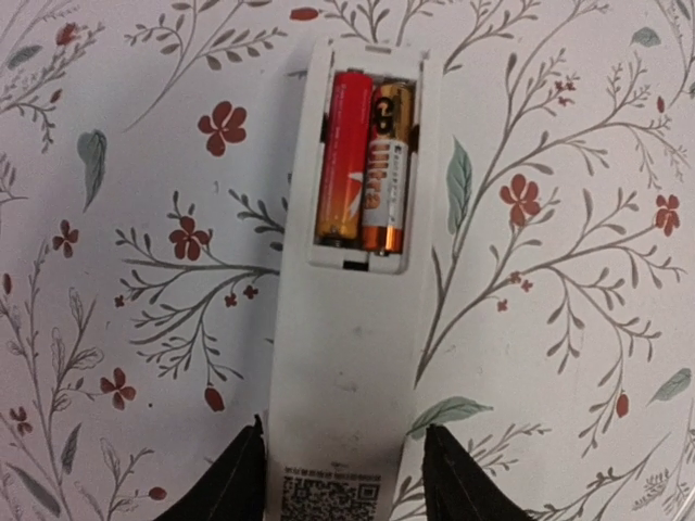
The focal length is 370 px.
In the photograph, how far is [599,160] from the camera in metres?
0.11

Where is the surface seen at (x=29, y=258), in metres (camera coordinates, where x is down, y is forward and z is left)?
(0.001, 0.103, 0.116)

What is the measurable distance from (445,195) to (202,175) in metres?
0.07

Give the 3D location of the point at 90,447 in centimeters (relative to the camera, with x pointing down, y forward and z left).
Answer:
(7.2, 10.3, 9.4)

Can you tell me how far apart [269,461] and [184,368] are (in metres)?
0.04

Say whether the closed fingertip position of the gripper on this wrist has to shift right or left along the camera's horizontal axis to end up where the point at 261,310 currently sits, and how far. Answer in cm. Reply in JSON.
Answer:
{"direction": "left", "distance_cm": 2.4}

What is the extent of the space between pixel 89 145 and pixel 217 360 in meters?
0.09

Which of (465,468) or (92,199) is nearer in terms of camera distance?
(465,468)

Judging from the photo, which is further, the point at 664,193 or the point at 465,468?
the point at 664,193

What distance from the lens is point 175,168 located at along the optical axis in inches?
4.13

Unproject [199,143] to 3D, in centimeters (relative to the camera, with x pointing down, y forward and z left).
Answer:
(-3.4, 10.5, 4.5)

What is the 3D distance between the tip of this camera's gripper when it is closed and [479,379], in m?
0.04

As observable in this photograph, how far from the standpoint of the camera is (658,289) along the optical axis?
108 millimetres

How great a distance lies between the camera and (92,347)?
0.340 feet

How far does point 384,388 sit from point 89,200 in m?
0.11

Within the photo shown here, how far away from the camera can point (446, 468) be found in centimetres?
7.2

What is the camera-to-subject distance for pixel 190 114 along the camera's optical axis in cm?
10.5

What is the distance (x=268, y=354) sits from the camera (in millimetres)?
105

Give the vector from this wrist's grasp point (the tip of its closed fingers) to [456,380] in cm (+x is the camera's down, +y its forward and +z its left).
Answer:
(-1.3, 1.2, -3.4)

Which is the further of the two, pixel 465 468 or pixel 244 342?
pixel 244 342

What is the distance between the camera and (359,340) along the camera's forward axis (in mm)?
83

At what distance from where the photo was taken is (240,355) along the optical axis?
0.343 ft

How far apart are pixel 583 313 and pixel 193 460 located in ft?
0.46

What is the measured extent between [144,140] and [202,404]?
8.6cm

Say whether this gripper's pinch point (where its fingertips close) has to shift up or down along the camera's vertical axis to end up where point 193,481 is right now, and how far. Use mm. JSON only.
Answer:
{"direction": "down", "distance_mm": 26}
